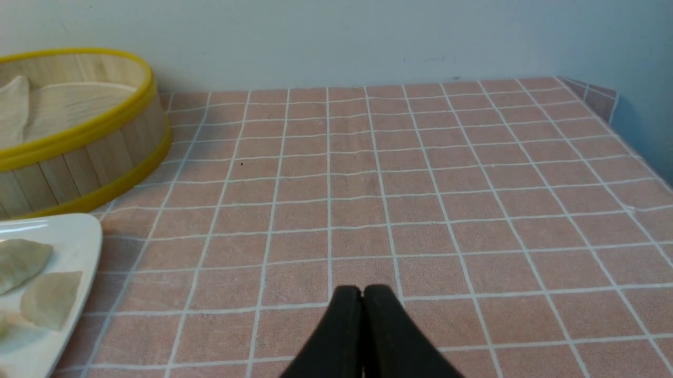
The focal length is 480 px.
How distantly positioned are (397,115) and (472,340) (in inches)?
11.28

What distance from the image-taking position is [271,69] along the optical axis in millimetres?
572

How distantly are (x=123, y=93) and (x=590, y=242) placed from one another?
46.9cm

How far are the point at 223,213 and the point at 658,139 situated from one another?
2.002 ft

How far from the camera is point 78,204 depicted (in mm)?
388

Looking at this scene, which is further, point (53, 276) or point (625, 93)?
point (625, 93)

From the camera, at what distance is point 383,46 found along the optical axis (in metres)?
0.56

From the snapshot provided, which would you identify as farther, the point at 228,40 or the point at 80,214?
the point at 228,40

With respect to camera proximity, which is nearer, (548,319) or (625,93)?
(548,319)

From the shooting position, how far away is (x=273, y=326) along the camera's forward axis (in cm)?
29.7

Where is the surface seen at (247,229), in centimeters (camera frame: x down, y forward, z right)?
(2.8, 37.1, -6.9)

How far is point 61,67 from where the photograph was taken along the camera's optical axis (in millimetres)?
527

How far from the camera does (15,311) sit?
30.4cm

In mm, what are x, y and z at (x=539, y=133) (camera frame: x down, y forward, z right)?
(-59, 474, 201)

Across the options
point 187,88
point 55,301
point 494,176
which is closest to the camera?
point 55,301

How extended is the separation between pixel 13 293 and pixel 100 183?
10.9cm

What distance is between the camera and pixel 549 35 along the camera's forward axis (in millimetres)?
563

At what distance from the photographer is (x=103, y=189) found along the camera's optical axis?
0.40 meters

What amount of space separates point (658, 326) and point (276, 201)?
0.915 feet

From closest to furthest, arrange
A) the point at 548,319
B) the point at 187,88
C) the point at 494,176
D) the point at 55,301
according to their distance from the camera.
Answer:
the point at 548,319, the point at 55,301, the point at 494,176, the point at 187,88

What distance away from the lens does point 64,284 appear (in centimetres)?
31.1

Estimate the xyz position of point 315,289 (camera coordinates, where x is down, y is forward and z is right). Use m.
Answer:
(0.065, 0.321, -0.014)

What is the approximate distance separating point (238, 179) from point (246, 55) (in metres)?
0.20
